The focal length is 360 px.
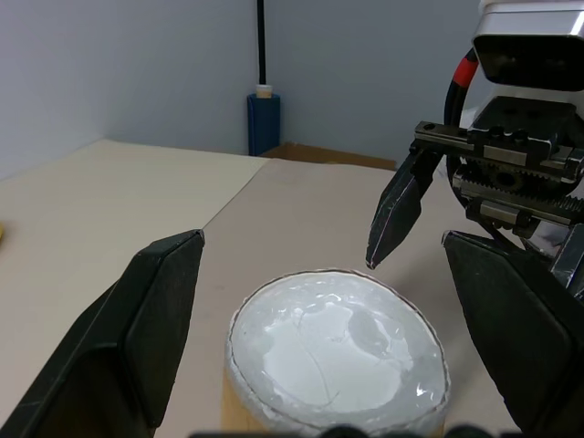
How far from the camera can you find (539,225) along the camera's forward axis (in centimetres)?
16.5

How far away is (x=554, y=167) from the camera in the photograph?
15.0 centimetres

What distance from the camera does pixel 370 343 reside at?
8.6cm

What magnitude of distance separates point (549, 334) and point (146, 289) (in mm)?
72

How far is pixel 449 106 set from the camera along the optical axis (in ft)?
0.64

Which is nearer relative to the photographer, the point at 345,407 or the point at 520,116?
the point at 345,407

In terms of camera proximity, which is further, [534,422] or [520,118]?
[520,118]

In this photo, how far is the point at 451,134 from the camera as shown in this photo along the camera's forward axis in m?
0.17

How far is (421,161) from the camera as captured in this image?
0.586 feet

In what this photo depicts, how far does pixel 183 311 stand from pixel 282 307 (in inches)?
0.98

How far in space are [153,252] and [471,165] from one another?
16.8cm

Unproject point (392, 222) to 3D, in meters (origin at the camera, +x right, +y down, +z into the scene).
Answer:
(0.045, 0.001, 0.165)

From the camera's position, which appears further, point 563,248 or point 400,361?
point 563,248

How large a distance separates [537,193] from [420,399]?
12.9cm

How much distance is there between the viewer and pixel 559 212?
0.15m

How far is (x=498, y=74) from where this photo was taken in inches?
6.48

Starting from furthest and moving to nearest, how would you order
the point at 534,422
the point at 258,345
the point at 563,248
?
1. the point at 563,248
2. the point at 258,345
3. the point at 534,422

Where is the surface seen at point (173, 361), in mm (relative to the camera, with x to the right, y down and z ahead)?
(-26, 31, 77)

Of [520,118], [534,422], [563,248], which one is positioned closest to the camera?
[534,422]

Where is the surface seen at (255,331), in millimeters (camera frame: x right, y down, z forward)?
(-10, 28, 91)

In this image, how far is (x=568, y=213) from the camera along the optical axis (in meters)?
0.15
